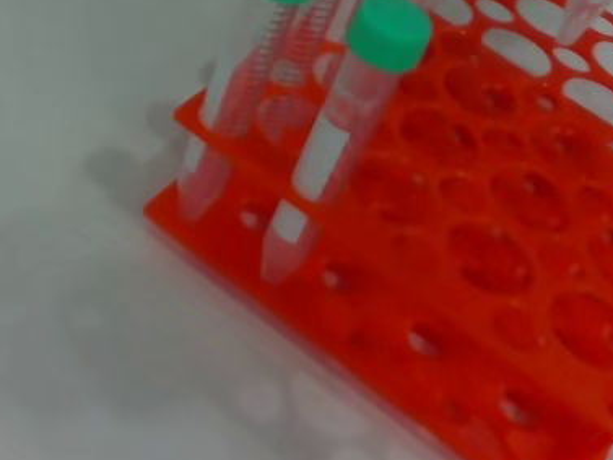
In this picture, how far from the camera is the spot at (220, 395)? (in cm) 29.9 centimetres.
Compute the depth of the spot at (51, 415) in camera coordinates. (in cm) 27.4 centimetres.
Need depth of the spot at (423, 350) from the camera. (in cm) 33.3 centimetres.
